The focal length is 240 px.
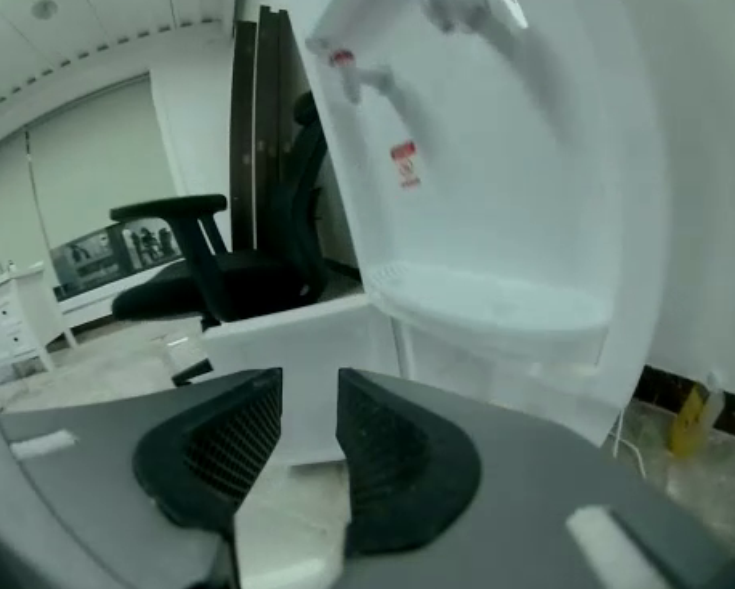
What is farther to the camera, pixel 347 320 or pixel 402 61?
pixel 347 320

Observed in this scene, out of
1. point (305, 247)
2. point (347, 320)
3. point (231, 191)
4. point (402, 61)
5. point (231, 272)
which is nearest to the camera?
point (402, 61)

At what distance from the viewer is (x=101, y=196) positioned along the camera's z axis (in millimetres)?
1357

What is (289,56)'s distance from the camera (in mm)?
800

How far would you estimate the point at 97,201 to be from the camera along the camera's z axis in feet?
4.410

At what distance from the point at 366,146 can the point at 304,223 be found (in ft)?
1.118

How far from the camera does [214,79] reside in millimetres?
1420

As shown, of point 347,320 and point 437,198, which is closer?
point 437,198

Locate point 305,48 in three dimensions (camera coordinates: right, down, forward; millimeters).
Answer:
(-52, -254, 168)

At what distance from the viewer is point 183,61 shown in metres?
1.202

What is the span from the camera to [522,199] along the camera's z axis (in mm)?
139

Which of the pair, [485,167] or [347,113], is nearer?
[485,167]

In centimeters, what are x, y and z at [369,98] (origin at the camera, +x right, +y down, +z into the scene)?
(1.0, -17.8, 18.0)

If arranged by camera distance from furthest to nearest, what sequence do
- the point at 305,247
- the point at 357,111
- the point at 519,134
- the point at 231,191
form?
the point at 231,191, the point at 305,247, the point at 357,111, the point at 519,134

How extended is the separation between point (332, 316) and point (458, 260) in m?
0.168

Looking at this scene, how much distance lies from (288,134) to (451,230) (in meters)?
1.115

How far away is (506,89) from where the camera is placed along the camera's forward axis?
0.106 metres

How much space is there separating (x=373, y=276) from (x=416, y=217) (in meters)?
0.086

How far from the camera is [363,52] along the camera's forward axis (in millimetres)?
150

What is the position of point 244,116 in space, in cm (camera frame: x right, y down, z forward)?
(-56.1, -84.5, 85.5)

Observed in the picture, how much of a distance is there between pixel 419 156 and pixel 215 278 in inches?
15.95

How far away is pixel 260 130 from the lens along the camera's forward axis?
85.6cm

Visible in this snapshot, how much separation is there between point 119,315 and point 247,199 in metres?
0.837
